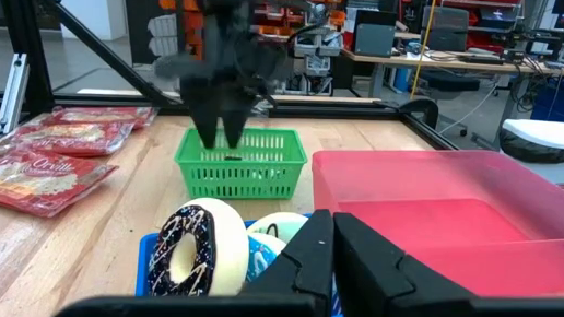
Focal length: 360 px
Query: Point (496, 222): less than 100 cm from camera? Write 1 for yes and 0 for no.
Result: 1
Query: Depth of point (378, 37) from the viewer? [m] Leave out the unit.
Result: 2.306
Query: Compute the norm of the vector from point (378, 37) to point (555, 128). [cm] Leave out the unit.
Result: 115.1
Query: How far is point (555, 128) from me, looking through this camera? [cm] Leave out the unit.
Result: 167.5
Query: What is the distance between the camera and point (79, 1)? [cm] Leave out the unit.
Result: 413.1
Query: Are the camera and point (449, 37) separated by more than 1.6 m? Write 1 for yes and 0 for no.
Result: 1
